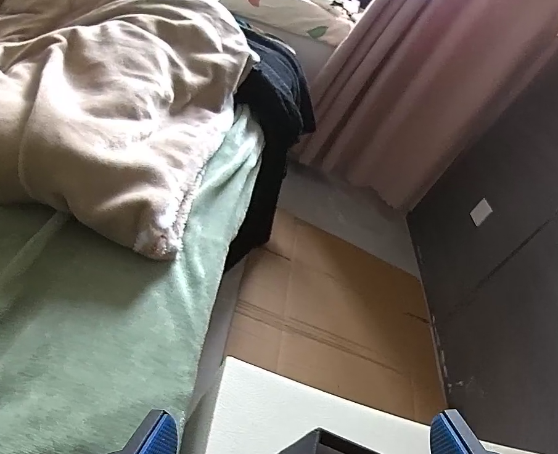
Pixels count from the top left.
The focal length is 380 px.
- What's the depth of the cream table at (250, 395) in this frame, in mm? No need to be exact.
= 255
- Which one is closer to the lens, the surface at (500, 200) or the surface at (1, 139), in this image?
= surface at (1, 139)
- What distance separates the surface at (290, 199) from the camera, in mm? No need to be exact.
= 1413
- Measure the cream table at (250, 395) to the surface at (1, 139), straight line. (in mm) No need to be exact.
= 280
